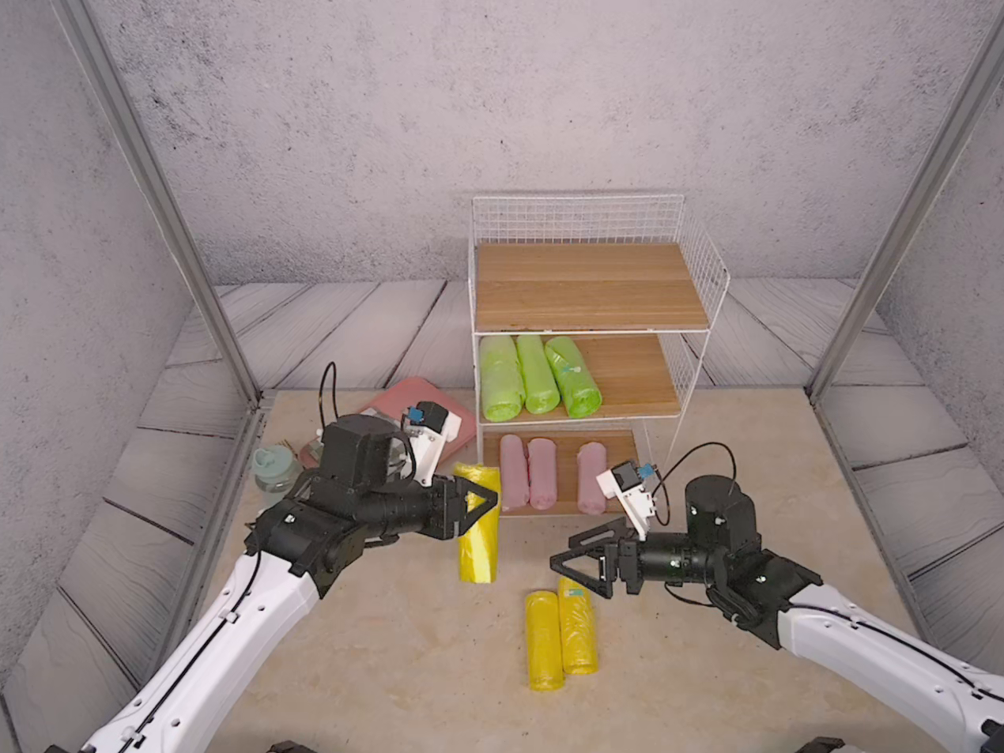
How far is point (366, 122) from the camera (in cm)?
87.9
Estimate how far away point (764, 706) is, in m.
0.839
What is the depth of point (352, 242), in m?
1.027
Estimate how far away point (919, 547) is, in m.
0.978
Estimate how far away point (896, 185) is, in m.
0.947
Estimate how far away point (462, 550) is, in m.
0.706
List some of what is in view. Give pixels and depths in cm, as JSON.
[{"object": "green bag roll", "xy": [541, 395], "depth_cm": 83.9}, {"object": "bright green bag roll", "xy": [582, 398], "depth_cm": 83.8}, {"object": "yellow bag roll", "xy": [544, 638], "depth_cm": 85.6}]
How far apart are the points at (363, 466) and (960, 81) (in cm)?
97.2
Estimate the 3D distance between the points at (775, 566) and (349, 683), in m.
0.602
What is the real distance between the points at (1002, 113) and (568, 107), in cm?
58.6
